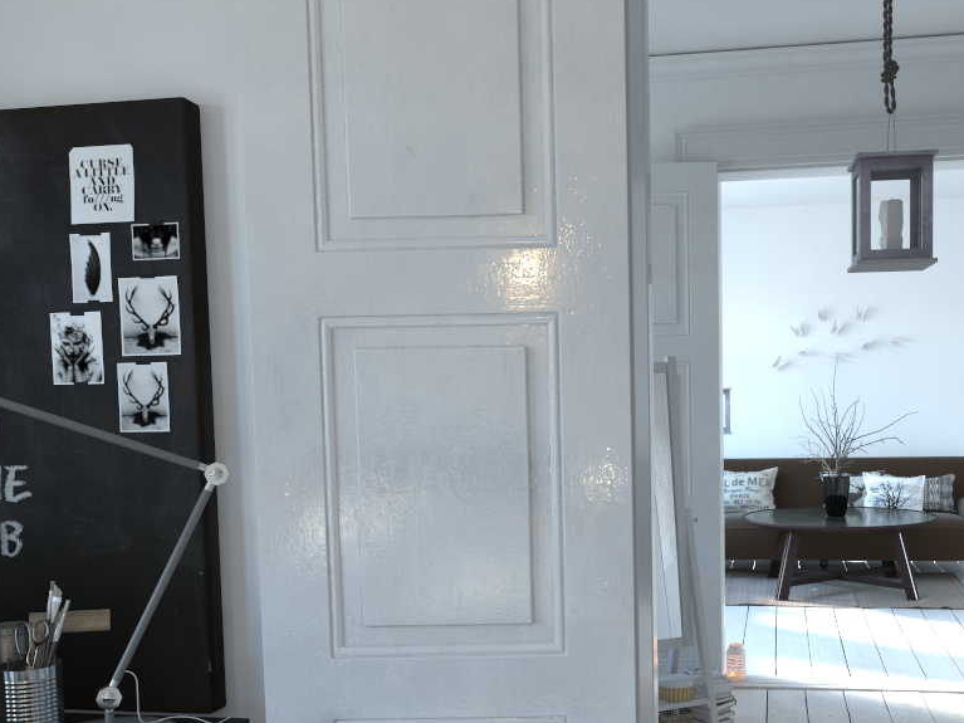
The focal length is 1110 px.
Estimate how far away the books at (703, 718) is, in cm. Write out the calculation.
Edge pixels: (693, 717), (735, 715)
Real size ~ 16.9 cm
Size in the image = sqrt((735 - 693)**2 + (717 - 715)**2) = 42 px
Depth = focal length * real size / size in the image = 1110 * 16.9 / 42 = 446.6 cm
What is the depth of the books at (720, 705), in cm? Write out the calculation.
Edge pixels: (694, 711), (736, 700)
Real size ~ 17.2 cm
Size in the image = sqrt((736 - 694)**2 + (711 - 700)**2) = 43 px
Depth = focal length * real size / size in the image = 1110 * 17.2 / 43 = 444.0 cm
